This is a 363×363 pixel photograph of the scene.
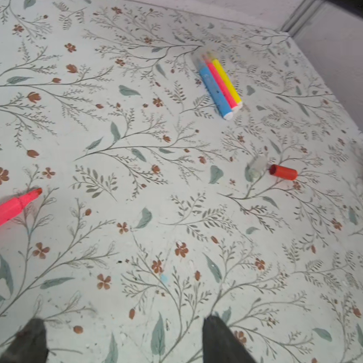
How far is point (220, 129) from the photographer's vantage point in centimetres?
45.0

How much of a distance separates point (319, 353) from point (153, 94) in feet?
1.159

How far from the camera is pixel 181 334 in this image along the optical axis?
0.272 meters

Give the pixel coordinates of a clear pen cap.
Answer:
(256, 170)

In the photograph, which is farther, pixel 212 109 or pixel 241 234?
pixel 212 109

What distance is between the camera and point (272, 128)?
20.53 inches

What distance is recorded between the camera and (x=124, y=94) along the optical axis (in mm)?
380

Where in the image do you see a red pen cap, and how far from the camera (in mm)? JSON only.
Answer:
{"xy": [283, 172], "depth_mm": 454}

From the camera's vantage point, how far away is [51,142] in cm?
28.9

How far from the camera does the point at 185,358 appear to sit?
0.864 ft

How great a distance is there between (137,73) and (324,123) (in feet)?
1.331

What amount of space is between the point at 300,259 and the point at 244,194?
0.101 metres

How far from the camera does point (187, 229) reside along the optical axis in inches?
13.01

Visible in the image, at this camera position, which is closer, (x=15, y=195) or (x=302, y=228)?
(x=15, y=195)

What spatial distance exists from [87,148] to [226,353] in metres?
0.271

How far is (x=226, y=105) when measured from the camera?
1.517ft

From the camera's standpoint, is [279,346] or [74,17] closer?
[279,346]

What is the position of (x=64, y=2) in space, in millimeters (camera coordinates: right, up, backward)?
(-184, 262, -408)

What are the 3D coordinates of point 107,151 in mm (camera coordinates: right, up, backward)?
(-89, 33, -322)
